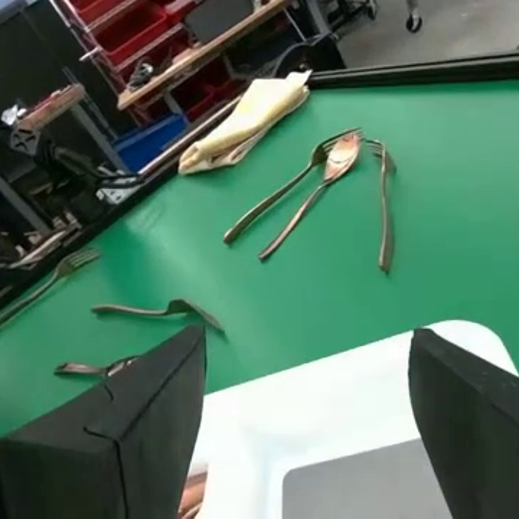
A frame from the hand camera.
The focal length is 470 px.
1. Which side of the silverware located at 179,304 is the midpoint between the thin copper handle located at 310,201 and the silverware located at 179,304, right or left?
A: left
B: right
B
2. If you average the pixel positions of the thin copper handle located at 310,201 and the silverware located at 179,304, is the result to the left or right of the silverware located at 179,304?
A: left
B: right
B
